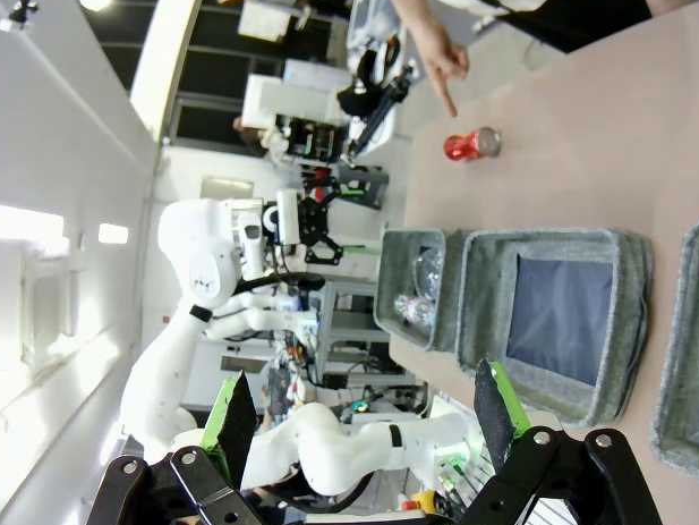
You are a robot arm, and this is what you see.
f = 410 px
[request] What distance is the surface at [619, 188] from the camera at?
A: 7.7 cm B: 13.8 cm C: 44.0 cm D: 24.6 cm
[reply] C
[request] What distance separates the surface at [281, 61] from the camera?
A: 947.9 cm B: 553.7 cm
[reply] B
[request] Checking: how far is the surface at [423, 306] from my camera right now?
A: 82.6 cm B: 163.7 cm
[reply] A
[request] How far is the surface at [364, 204] from where the picture was taken?
A: 779.7 cm B: 383.1 cm
[reply] B
[request] Please report the distance between the lens and the surface at [480, 294].
A: 63.2 cm B: 96.8 cm
[reply] A
[request] I need to know if the surface at [342, 392] is closer than 440 cm to the camera.
A: Yes B: No
[reply] A
[request] Would you say the surface at [308, 458] sits under 50 cm away from the camera?
A: Yes B: No
[reply] B
[request] distance from the surface at [308, 458] to the surface at [480, 294]?
A: 67.4 cm B: 32.3 cm C: 97.3 cm D: 46.7 cm
[reply] D
